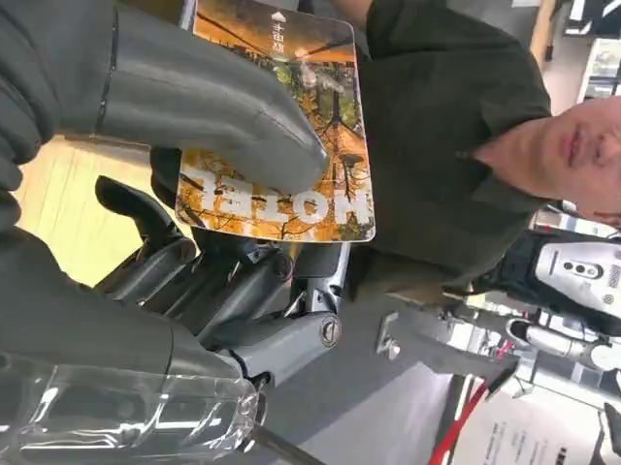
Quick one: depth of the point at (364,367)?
3403 millimetres
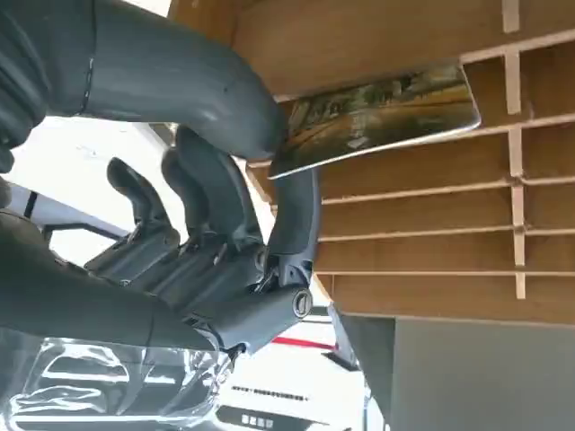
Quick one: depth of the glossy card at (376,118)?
108 millimetres
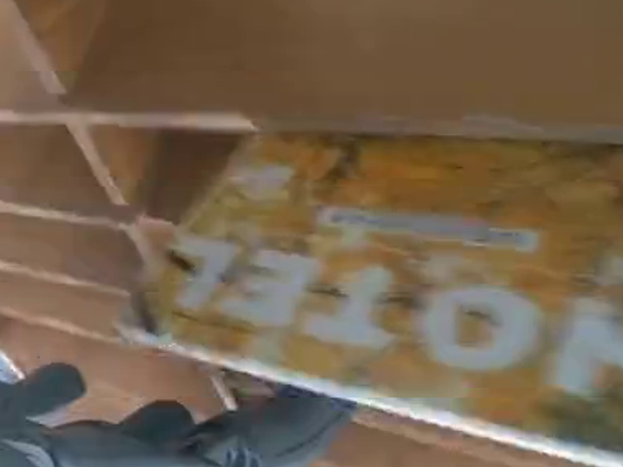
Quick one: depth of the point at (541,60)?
71 millimetres
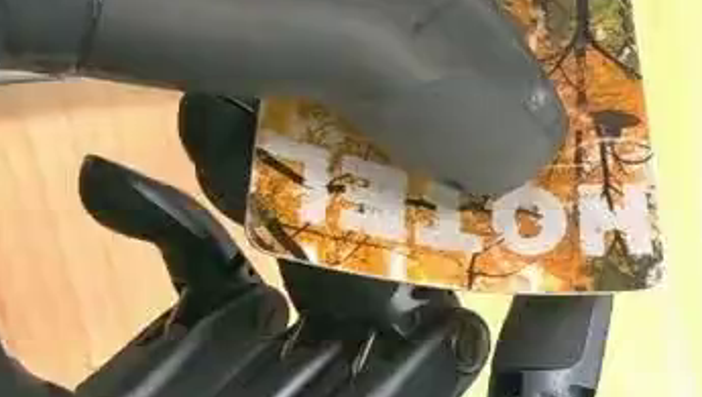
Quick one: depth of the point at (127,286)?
260 millimetres
